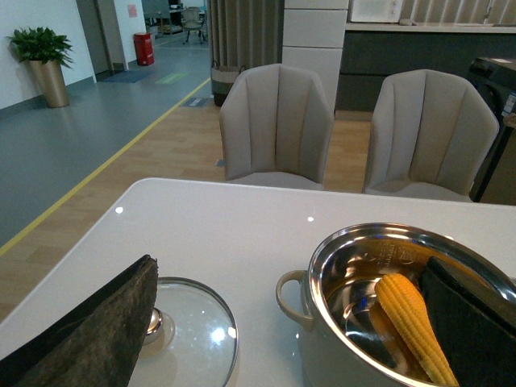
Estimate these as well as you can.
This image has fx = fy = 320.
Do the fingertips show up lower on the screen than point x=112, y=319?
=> No.
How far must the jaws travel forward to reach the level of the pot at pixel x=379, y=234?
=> Roughly 28.8 cm ahead of the tips.
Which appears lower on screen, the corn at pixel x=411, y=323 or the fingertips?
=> The corn at pixel x=411, y=323 is lower in the shot.
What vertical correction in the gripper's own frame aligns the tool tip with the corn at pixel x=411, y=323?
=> Shift 26.1 cm down.
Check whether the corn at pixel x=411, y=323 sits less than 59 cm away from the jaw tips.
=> yes
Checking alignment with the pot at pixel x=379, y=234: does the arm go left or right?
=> Going by the photo, right.
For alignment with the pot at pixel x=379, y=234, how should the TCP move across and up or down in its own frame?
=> It's 16.4 cm right and 20.0 cm down.
